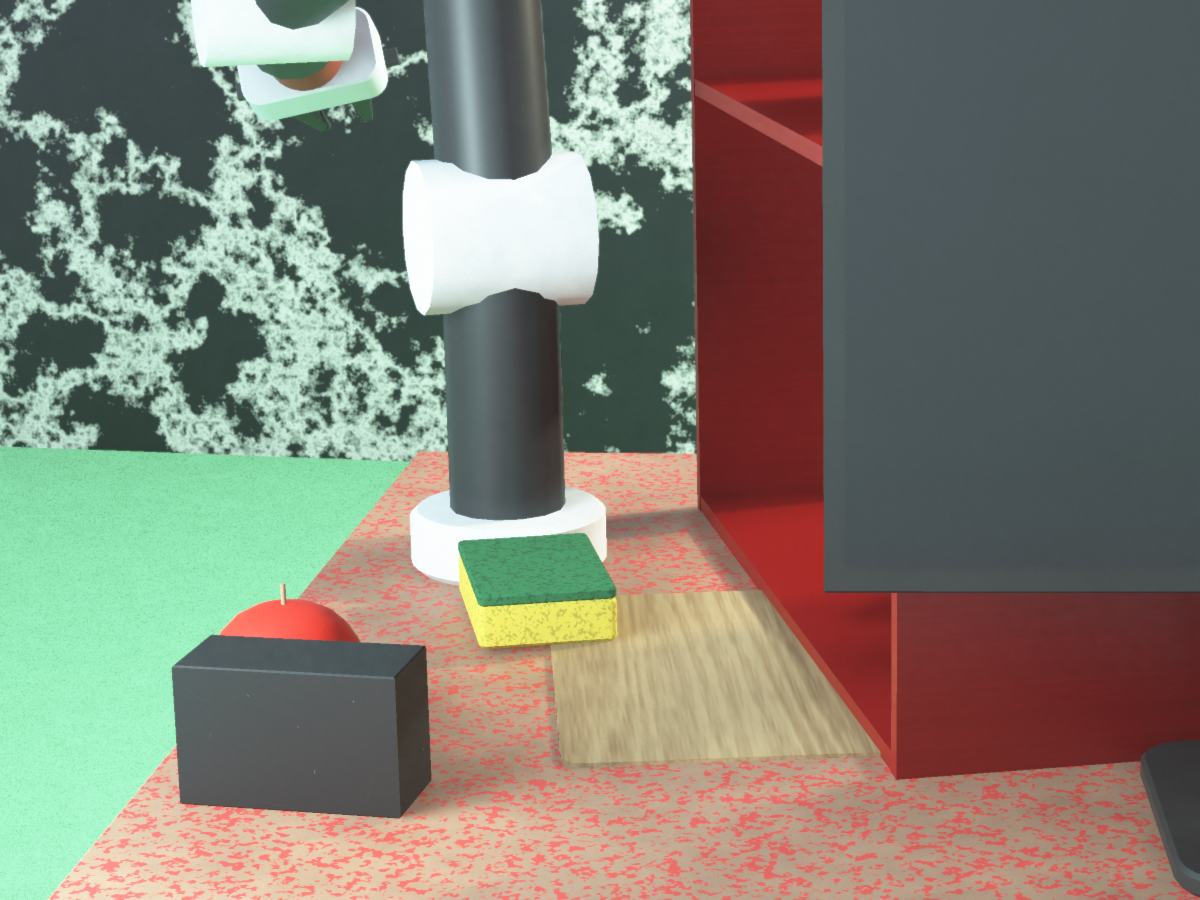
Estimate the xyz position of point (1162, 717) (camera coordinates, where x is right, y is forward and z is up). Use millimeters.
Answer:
(259, 1233, -123)

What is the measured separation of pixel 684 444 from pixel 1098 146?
356.1 centimetres

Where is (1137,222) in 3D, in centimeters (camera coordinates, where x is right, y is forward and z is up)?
(21.9, 109.2, 9.3)

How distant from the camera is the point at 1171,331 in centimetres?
110.1

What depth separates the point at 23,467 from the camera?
15.739 ft

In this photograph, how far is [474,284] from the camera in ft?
4.927

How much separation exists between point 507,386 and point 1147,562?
0.497m

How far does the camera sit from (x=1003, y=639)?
1.212 m

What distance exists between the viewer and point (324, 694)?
1181mm

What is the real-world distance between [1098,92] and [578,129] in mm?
3507

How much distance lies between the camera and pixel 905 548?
3.714ft

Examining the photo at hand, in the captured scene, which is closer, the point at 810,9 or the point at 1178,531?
the point at 1178,531

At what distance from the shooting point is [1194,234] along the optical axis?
109.1 cm

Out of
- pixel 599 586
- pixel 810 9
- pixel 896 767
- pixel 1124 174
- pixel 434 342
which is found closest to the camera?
pixel 1124 174

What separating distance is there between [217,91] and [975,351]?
12.226 ft

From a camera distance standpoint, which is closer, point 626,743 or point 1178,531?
point 1178,531

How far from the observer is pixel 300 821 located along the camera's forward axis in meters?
1.188

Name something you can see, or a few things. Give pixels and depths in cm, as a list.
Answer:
- box (302, 725): 118.8 cm
